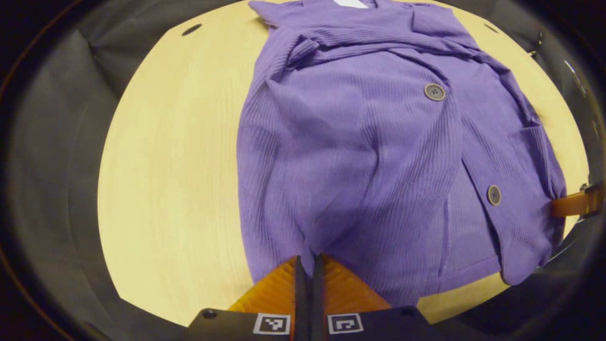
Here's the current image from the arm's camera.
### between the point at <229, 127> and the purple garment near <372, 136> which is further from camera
the point at <229, 127>

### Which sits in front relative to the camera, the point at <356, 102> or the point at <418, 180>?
the point at <418, 180>

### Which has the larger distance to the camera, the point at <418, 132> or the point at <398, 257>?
the point at <418, 132>

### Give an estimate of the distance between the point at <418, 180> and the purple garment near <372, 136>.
~0.058 metres

